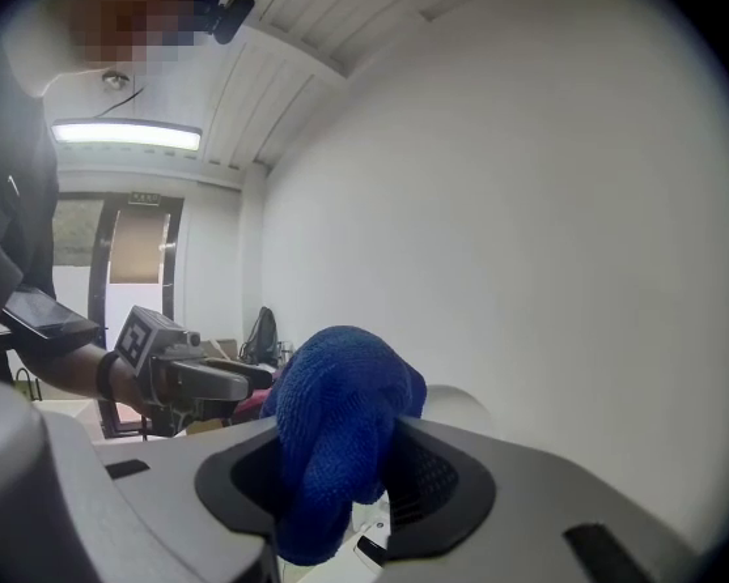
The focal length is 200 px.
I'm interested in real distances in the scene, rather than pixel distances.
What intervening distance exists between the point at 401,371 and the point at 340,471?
0.048m

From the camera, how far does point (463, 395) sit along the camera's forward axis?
39.0 cm

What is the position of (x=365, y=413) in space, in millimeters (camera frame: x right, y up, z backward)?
(1, -47, -68)

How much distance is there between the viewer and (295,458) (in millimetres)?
58

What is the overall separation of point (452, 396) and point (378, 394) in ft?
1.427

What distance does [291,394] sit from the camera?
2.53 inches

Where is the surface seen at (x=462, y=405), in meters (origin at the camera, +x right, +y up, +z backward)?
(0.227, -0.254, -0.386)

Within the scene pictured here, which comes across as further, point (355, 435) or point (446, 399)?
point (446, 399)

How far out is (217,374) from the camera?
141 mm

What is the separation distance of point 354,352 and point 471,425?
45.9 centimetres

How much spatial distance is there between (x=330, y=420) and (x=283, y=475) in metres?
0.034

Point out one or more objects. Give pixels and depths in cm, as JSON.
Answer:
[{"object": "bunched blue cloth", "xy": [335, 434], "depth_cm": 6.1}]

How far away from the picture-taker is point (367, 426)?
65mm

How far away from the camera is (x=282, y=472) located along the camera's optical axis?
0.058 meters

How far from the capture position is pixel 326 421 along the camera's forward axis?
6.4cm

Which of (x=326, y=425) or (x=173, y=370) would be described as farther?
(x=173, y=370)

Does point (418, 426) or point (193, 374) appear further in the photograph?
point (193, 374)

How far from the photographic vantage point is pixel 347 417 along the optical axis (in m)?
0.064
